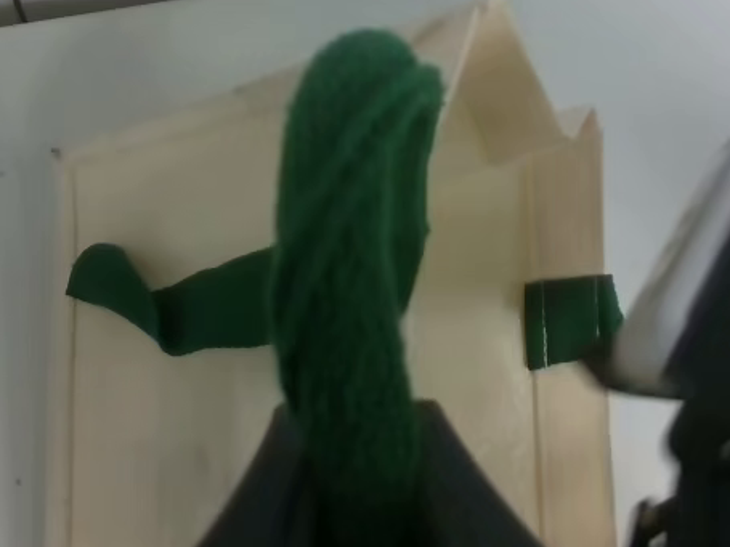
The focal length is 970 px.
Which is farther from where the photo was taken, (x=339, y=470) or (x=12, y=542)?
(x=12, y=542)

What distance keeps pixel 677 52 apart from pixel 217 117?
0.26 metres

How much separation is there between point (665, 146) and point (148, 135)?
26.5cm

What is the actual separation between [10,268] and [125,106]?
9.9cm

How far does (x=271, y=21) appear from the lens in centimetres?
50.5

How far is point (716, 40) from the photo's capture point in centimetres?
53.1

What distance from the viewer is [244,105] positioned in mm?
429

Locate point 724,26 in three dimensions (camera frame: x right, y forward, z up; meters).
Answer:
(0.194, 0.534, 0.134)

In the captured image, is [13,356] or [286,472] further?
[13,356]

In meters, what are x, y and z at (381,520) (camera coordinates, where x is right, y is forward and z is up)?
(0.002, 0.097, -0.024)

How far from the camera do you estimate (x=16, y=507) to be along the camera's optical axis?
443 mm

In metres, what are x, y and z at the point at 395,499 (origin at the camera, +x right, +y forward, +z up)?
(0.003, 0.097, -0.022)

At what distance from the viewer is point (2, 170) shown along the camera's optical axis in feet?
1.55

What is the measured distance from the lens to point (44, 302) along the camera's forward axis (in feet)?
1.52

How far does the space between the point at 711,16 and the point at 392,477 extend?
1.644 feet

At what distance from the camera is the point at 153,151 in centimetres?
44.5

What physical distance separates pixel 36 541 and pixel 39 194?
0.16 meters

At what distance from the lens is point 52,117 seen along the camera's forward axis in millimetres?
482

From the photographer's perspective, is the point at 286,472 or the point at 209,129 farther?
the point at 209,129

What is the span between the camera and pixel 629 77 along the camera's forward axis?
1.706ft

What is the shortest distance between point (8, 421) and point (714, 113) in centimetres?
38.8
